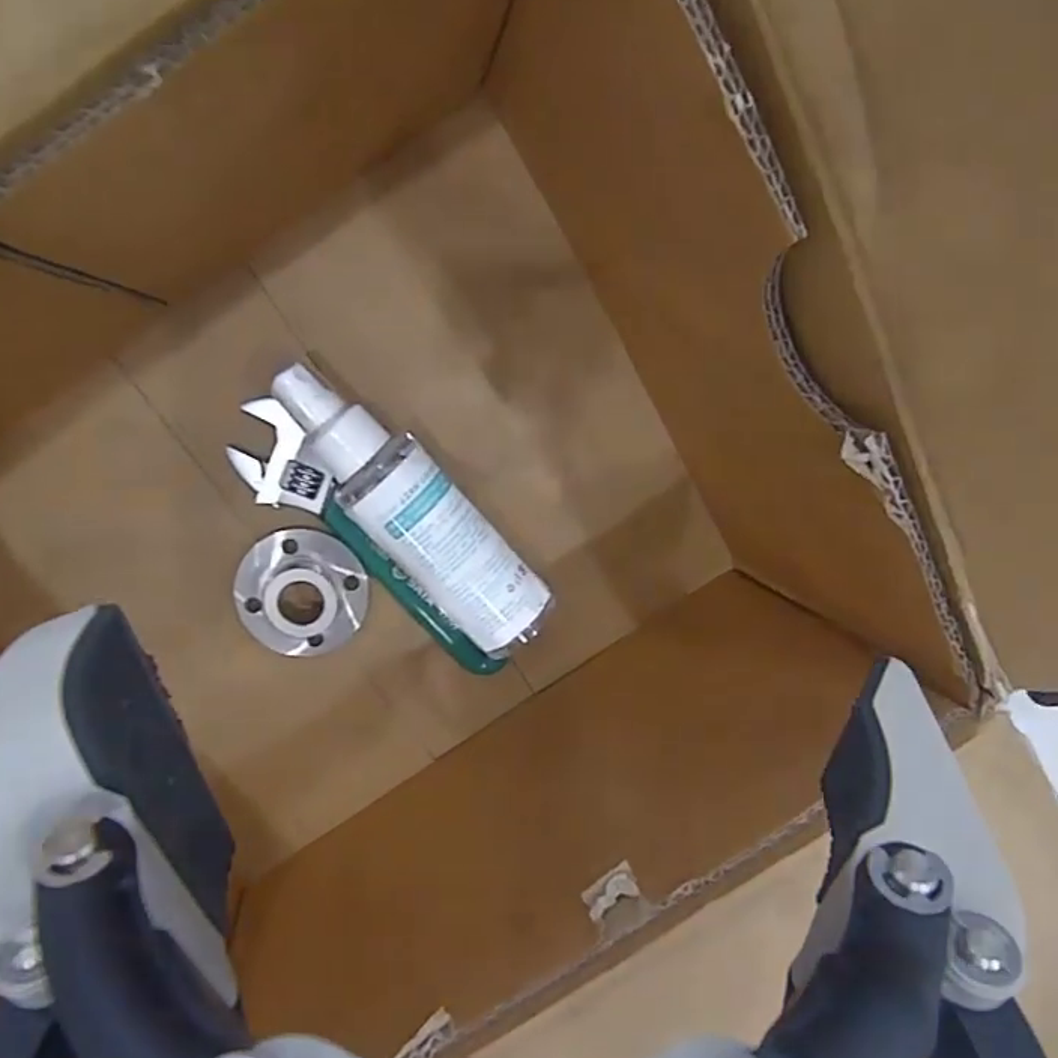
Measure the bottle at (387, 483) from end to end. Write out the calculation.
Physical size ≈ 13.8 cm
Edges: (280, 371), (533, 635)
Apparent size = √((533 − 280)² + (635 − 371)²) = 366 px
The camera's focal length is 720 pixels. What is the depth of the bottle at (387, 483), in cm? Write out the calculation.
Distance = focal length × physical size / apparent size = 720 × 13.8 / 366 = 27.1 cm
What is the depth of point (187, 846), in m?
0.097
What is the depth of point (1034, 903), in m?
0.193
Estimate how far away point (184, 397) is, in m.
0.271
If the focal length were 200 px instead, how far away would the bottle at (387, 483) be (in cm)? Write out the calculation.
Distance = focal length × physical size / apparent size = 200 × 13.8 / 366 = 7.5 cm
